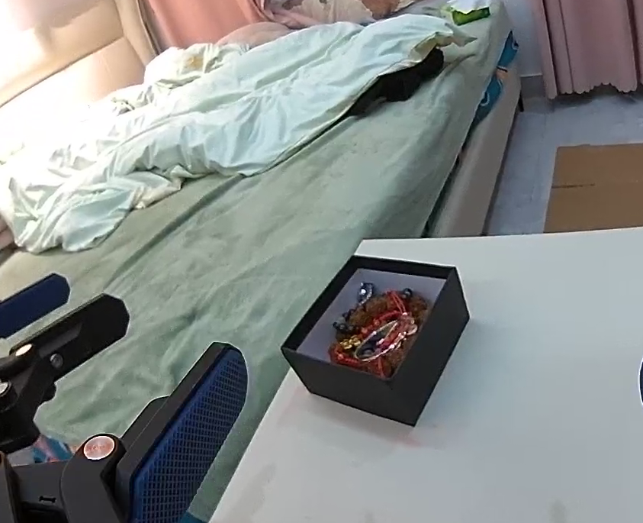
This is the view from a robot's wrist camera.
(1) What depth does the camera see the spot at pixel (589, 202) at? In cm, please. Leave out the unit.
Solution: 107.4
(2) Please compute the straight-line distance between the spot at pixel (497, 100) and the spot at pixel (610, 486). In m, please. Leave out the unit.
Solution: 1.151
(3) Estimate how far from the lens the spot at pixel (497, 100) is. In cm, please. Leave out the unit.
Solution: 116.5
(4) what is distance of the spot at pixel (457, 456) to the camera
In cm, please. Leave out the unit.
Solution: 29.1
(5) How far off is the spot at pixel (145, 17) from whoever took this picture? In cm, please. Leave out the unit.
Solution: 228.9
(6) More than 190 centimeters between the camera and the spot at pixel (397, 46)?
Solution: No.
